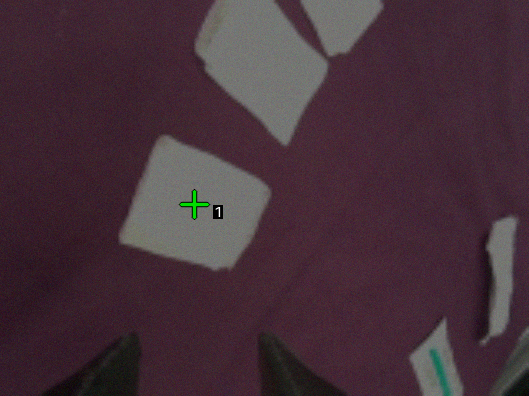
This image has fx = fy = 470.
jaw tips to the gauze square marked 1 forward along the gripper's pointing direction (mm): 87
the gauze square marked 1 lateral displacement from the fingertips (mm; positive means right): -6
